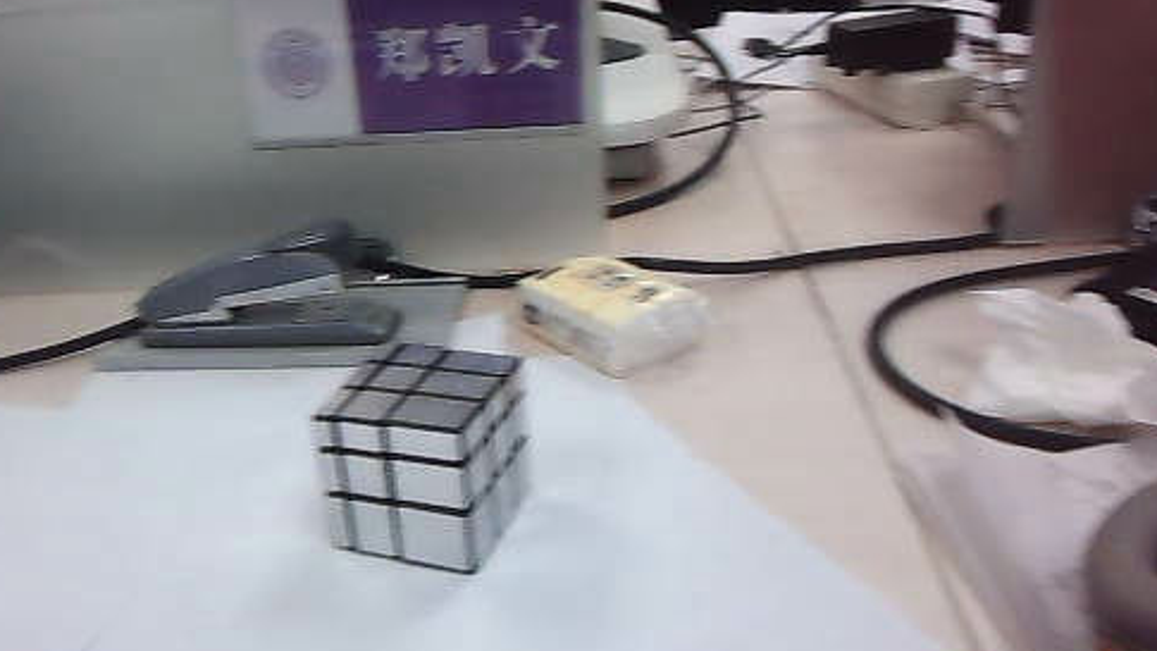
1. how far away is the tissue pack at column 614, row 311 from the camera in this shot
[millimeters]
496 mm
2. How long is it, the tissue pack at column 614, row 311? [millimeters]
80 mm
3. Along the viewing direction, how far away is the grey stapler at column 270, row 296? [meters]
0.550 m
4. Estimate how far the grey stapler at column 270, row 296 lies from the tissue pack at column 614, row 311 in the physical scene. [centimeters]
17.5 cm
